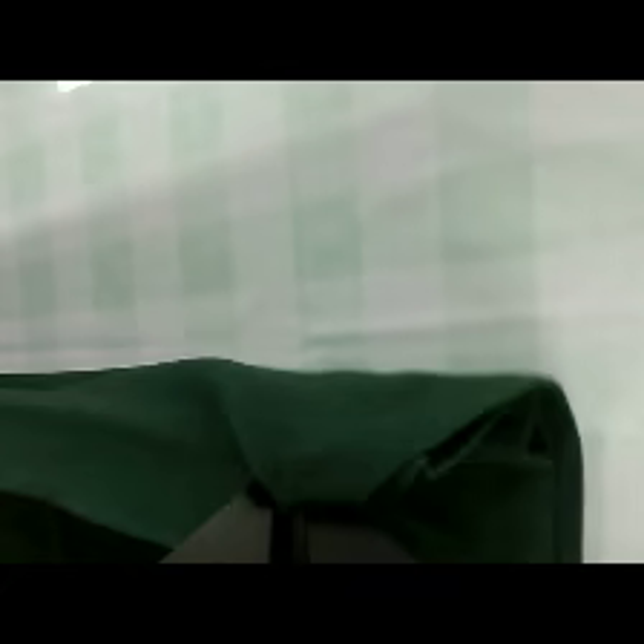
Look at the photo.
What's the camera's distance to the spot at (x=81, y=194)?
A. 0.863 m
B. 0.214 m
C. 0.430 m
C
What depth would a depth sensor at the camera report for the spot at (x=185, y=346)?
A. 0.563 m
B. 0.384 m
B
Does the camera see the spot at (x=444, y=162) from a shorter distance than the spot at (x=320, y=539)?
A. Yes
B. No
B
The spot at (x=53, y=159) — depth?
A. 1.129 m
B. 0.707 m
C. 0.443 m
C
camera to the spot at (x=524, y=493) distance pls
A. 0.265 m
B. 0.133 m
A
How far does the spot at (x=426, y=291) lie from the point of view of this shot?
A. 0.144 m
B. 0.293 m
B
